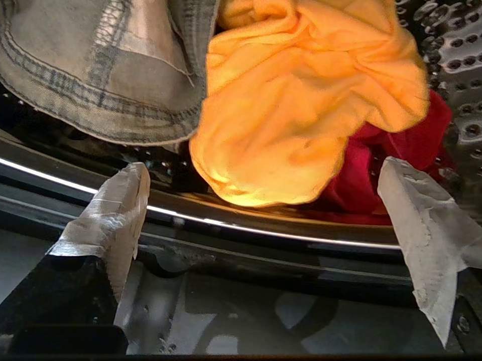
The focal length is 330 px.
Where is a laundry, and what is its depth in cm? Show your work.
Position in the image: (297, 101)
Endpoints: (202, 103), (429, 103)
Size in the image = 429 - 202 = 227 px
Actual size ≈ 13.0 cm
Depth = focal length * actual size / size in the image = 330 * 13.0 / 227 = 18.9 cm
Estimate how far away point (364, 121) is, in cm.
18.1
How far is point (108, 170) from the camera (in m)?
0.194
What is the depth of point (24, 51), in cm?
17.5
